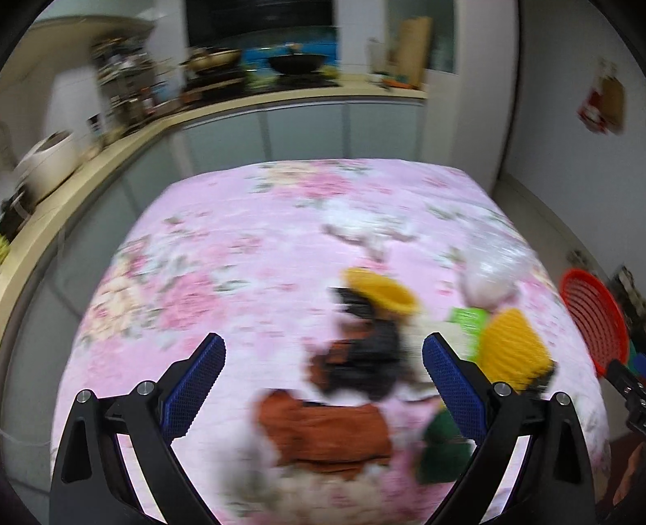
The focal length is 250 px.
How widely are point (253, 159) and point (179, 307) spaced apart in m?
0.979

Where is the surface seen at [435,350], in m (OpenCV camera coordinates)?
(0.048, 0.037, 0.096)

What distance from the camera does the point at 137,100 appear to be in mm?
785

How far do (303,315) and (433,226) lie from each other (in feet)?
0.714

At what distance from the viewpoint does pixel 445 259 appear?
0.281m

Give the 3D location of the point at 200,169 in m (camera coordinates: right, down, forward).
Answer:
(-0.575, -0.442, 1.035)

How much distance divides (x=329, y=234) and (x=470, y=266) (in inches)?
6.85

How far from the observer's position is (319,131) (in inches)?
40.01

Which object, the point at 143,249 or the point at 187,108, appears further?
the point at 187,108

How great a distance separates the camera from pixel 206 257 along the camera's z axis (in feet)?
0.976

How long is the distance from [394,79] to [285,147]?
0.746 m

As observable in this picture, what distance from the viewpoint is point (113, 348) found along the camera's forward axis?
0.668 ft

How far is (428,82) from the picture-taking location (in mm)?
858

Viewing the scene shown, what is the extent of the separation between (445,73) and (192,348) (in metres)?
1.171

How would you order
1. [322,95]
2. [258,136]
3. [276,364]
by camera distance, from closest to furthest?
[276,364] < [322,95] < [258,136]

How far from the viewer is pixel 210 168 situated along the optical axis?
3.430 feet

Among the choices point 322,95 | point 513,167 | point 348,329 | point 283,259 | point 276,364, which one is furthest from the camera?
point 513,167

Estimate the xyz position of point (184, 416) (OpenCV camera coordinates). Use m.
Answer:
(-0.048, 0.053, 0.066)

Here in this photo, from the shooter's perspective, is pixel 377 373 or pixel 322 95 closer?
pixel 377 373

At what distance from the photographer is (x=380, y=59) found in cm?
111.1

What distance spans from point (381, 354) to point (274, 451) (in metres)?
0.110

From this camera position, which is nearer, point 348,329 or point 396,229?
point 348,329

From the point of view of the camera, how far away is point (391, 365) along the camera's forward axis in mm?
165
